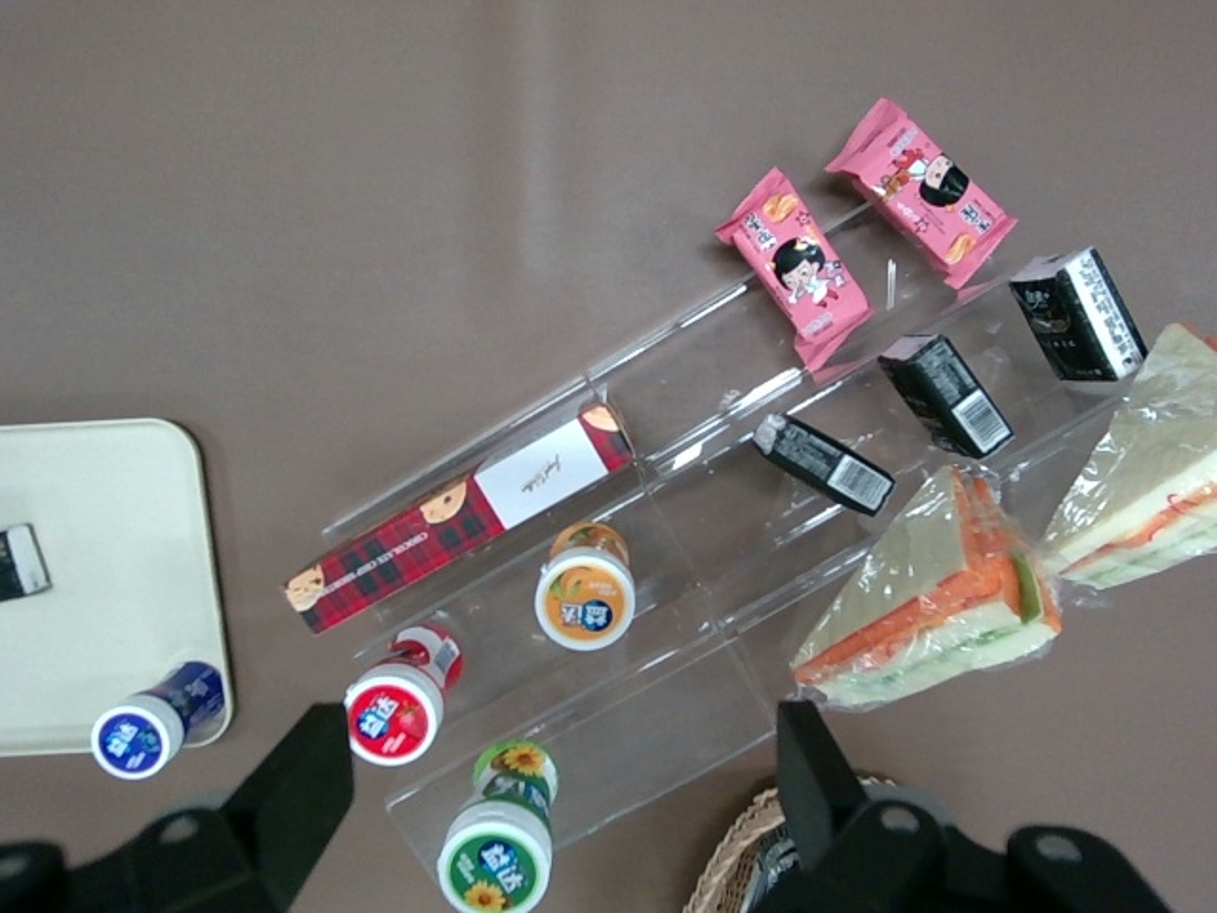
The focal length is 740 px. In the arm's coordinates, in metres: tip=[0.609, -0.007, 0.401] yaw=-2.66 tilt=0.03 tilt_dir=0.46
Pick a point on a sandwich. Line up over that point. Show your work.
Sandwich: at (947, 598)
Spot straight below the gripper: (622, 459)
Offset right in the image ≈ 0.152 m
Offset up in the image ≈ -0.037 m
Image right, in the arm's axes = (cos(yaw), sin(yaw)) = (cos(-2.66), sin(-2.66)) = (-0.886, -0.463)
Image up, in the arm's axes = (-sin(yaw), cos(yaw)) = (0.463, -0.886)
Move = offset right * image right + offset up * image up = 0.152 * (-0.886, -0.463) + (-0.037) * (0.463, -0.886) = (-0.152, -0.038) m
New position = tip + move = (0.609, -0.007) + (-0.152, -0.038) = (0.457, -0.045) m
Distance to move = sqrt((-0.152)^2 + (-0.038)^2) = 0.157 m
Lined up before the move (within 0.02 m)? 0.157 >= 0.02, so no
